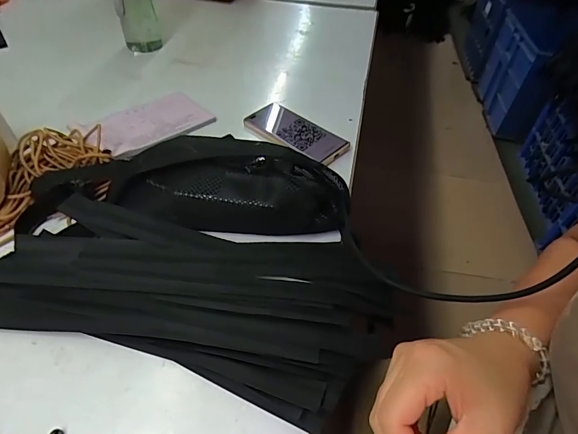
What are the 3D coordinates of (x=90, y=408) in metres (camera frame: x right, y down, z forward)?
(-0.169, 0.163, 0.308)

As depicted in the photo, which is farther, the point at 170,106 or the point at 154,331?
the point at 170,106

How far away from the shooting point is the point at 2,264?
0.387 metres

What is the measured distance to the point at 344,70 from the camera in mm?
1013

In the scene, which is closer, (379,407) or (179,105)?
(379,407)

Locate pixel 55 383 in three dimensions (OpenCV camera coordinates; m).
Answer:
(-0.205, 0.147, 0.319)

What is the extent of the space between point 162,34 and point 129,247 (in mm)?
566

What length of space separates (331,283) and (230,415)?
16.6 cm

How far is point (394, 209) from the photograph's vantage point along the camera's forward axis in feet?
6.692

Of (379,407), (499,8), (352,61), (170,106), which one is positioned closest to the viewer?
(379,407)

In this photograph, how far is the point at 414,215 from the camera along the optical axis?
2.086m

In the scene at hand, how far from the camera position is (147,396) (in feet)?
1.042

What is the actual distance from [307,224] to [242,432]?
230mm

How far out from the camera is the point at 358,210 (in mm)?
1980

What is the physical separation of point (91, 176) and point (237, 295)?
0.850 ft

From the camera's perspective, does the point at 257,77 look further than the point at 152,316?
Yes

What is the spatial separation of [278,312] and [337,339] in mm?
64

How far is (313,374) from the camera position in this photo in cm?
33.0

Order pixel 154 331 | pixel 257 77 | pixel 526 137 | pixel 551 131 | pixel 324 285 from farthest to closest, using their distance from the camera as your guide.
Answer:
pixel 526 137 > pixel 551 131 > pixel 257 77 > pixel 324 285 > pixel 154 331

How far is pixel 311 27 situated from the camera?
36.10 inches

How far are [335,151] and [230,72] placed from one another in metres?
0.371

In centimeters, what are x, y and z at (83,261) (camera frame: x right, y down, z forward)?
(-22.1, 4.9, 39.9)

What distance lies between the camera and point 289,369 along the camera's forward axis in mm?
330
